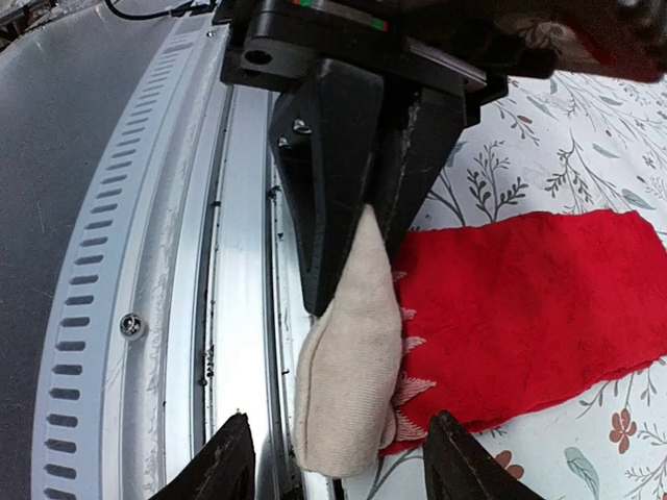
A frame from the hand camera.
(1) Could you figure out which of the spot at pixel (634,205) and the spot at pixel (63,439) is farther away?
Solution: the spot at pixel (634,205)
(2) Estimate how far the spot at pixel (282,352) lies from the spot at pixel (142,307) in the physical scene. Round it.
Solution: 6cm
(3) What's the camera depth reading for the spot at pixel (280,118)? Round it.
Solution: 12cm
(4) What depth does the camera see the spot at pixel (74,475) at? Round it.
Solution: 9cm
(5) I'd like the distance from the camera to the spot at pixel (220,378). Round it.
Solution: 12cm
(6) What's the camera depth reading for the spot at pixel (282,352)? Round it.
Solution: 13cm
